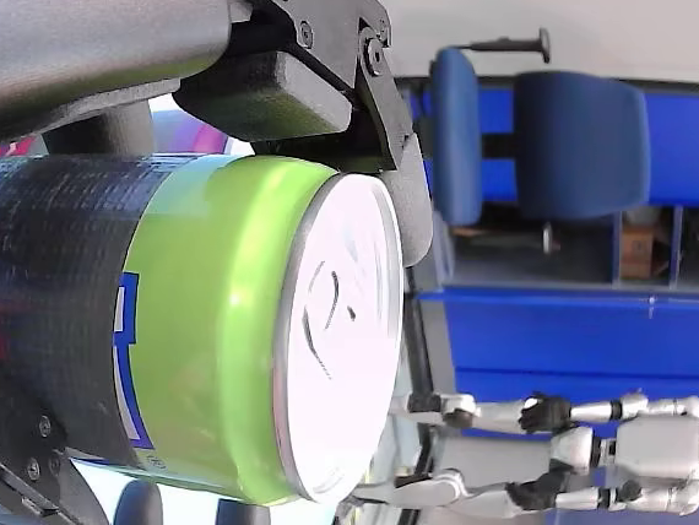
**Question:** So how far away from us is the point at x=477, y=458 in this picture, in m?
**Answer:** 3.346 meters

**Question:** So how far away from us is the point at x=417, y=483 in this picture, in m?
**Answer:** 2.273 meters

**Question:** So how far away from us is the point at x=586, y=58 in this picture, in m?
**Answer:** 2.419 meters

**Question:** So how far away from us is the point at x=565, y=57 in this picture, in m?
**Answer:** 2.439 meters

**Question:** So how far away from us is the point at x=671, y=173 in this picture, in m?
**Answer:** 2.569 meters

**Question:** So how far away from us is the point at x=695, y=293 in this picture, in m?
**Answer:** 2.855 meters

